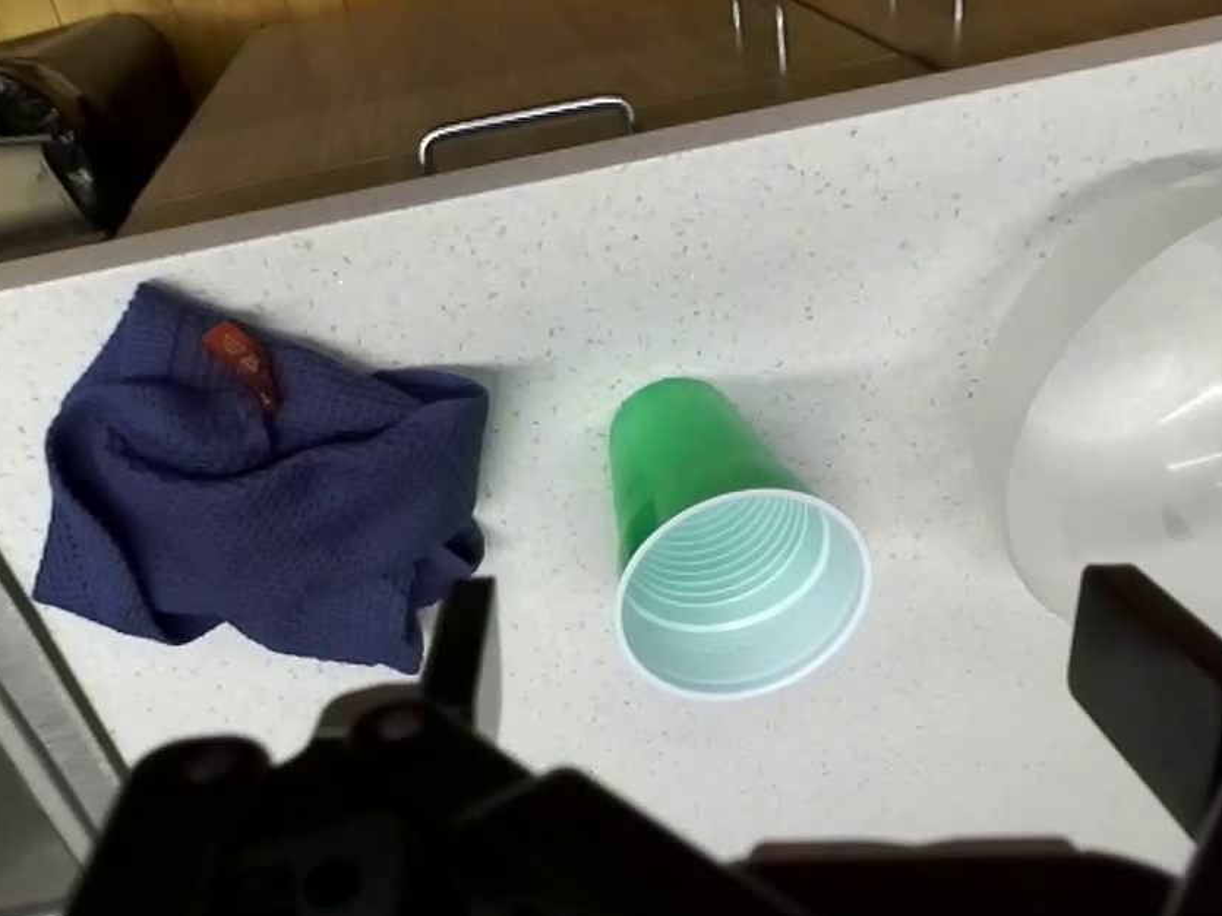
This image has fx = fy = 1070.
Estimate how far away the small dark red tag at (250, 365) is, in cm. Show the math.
True span: about 3.5 cm
Opposite edges: (215, 326), (280, 398)
Span in the image = sqrt((280 - 215)^2 + (398 - 326)^2) = 97 px
Depth = focal length * true span / span in the image = 1070 * 3.5 / 97 = 38.6 cm
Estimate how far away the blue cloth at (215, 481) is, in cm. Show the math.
True span: about 17.5 cm
Opposite edges: (48, 432), (479, 560)
Span in the image = sqrt((479 - 48)^2 + (560 - 432)^2) = 450 px
Depth = focal length * true span / span in the image = 1070 * 17.5 / 450 = 41.6 cm
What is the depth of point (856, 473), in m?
0.495
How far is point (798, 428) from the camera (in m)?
0.477
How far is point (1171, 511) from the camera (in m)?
0.496
